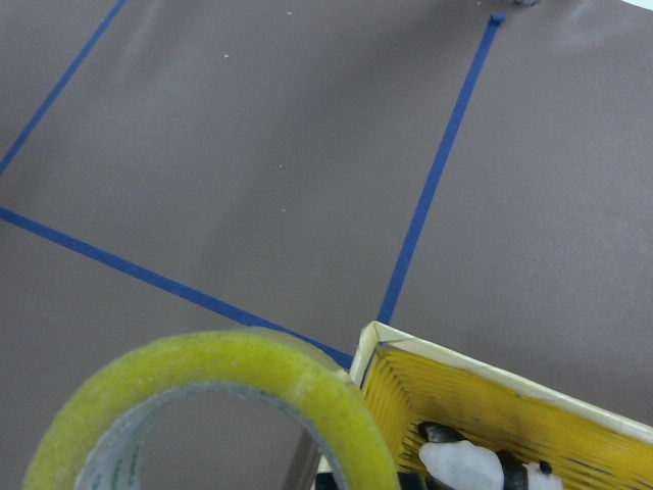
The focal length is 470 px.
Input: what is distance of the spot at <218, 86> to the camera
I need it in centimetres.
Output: about 47.1 centimetres
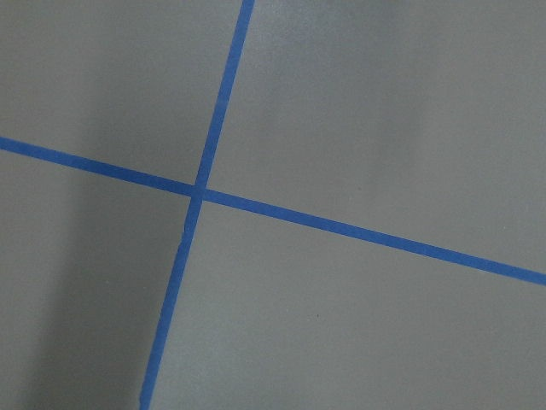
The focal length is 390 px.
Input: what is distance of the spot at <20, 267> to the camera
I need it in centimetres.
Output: about 32.7 centimetres
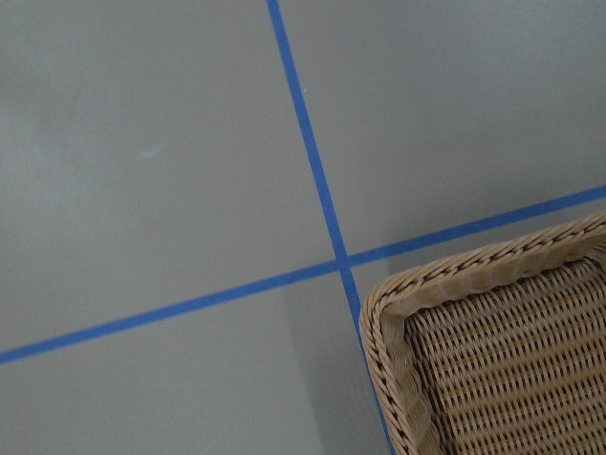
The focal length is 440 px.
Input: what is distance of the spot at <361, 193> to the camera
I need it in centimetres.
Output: about 39.4 centimetres
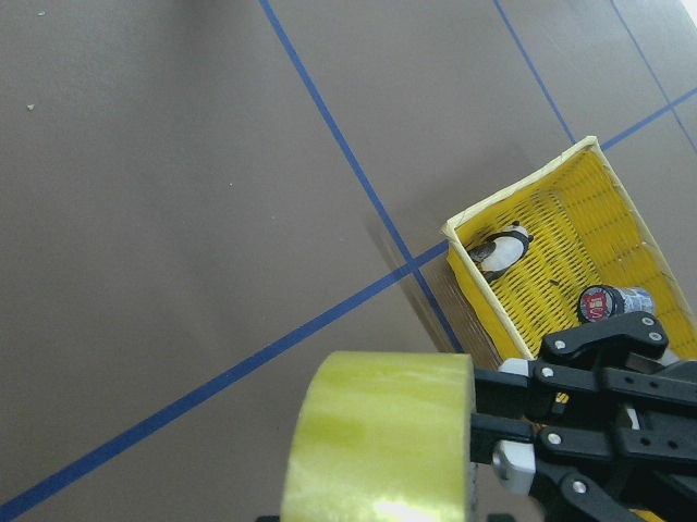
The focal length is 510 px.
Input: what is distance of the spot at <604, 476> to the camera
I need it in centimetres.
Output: about 17.2 centimetres
